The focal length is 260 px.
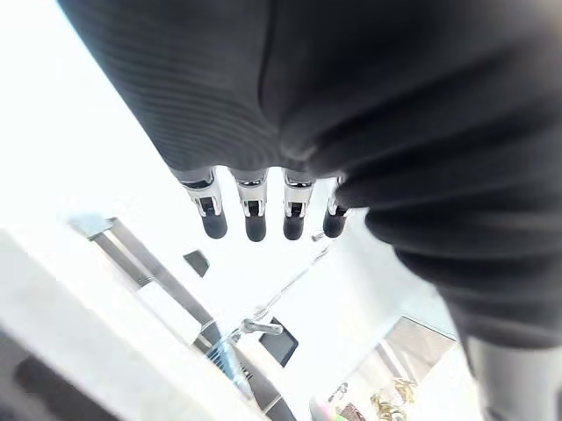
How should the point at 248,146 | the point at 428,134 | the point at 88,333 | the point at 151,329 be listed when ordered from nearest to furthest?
the point at 428,134 < the point at 248,146 < the point at 88,333 < the point at 151,329

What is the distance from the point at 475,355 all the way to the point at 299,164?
8.1cm

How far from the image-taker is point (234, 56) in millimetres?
69

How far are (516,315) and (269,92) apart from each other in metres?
0.08

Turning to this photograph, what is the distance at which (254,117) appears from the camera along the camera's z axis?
7.7cm

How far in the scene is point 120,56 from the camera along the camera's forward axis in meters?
0.07

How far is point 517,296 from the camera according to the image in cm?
6.4

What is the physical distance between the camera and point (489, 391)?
83 millimetres

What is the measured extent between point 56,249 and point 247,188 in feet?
0.30

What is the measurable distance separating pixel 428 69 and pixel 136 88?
0.07m

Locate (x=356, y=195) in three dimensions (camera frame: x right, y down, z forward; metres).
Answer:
(0.020, -0.006, 0.075)

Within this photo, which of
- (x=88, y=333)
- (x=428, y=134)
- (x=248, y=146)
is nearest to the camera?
(x=428, y=134)

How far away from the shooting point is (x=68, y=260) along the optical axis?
122mm

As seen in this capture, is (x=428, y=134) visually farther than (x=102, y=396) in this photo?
No

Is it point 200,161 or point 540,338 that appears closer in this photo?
point 540,338

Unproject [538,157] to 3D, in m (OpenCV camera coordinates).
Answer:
(0.051, -0.012, 0.053)

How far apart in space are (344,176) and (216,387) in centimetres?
16.0

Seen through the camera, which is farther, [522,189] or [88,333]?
[88,333]

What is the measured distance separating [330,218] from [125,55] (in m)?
0.13

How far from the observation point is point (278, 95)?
6.7 centimetres

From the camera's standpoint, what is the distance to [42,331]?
0.10 meters

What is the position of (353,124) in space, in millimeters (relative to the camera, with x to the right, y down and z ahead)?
(13, -19, 55)

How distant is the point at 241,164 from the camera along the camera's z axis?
0.10 metres
